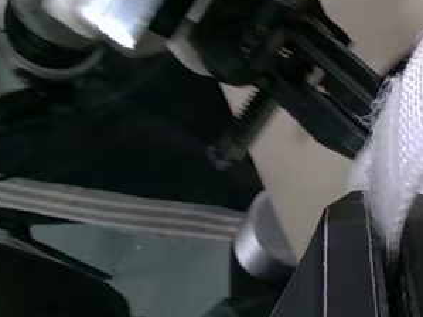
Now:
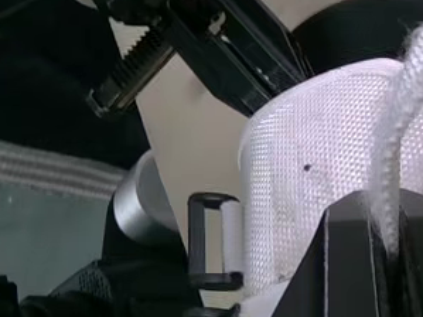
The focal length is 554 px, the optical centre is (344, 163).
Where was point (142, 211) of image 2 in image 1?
[261, 249]
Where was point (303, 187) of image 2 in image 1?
hidden
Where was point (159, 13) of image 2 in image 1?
[263, 75]
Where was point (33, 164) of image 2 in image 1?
[159, 214]
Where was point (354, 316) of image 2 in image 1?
on the gripper
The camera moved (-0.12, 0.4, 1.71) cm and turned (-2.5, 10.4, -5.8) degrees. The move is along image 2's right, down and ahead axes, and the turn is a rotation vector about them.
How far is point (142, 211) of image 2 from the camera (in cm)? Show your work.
Match in image 1: (261, 249)
Lens distortion: small
Without the rotation = (261, 249) rotated by (2.5, -10.4, 5.8) degrees = (147, 213)
Shift in x = 147 - 142 = 5 px, too small to triangulate
Estimated depth ~ 40.1 cm
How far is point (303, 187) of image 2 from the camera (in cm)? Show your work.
Match in image 1: hidden, so can't triangulate
Estimated depth ~ 13.1 cm
